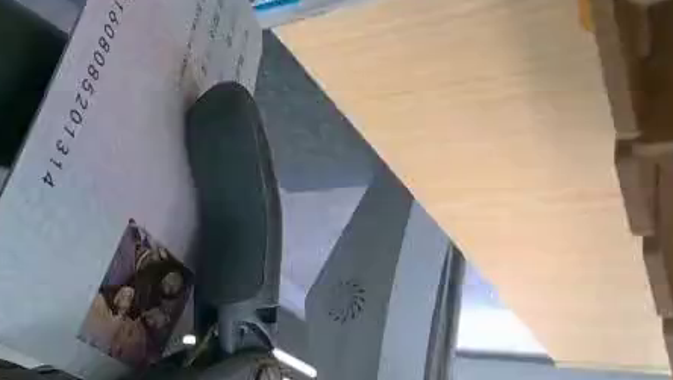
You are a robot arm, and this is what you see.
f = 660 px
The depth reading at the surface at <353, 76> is 0.269 metres.
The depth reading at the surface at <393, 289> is 1.312 metres.
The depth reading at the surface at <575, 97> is 0.263 metres.
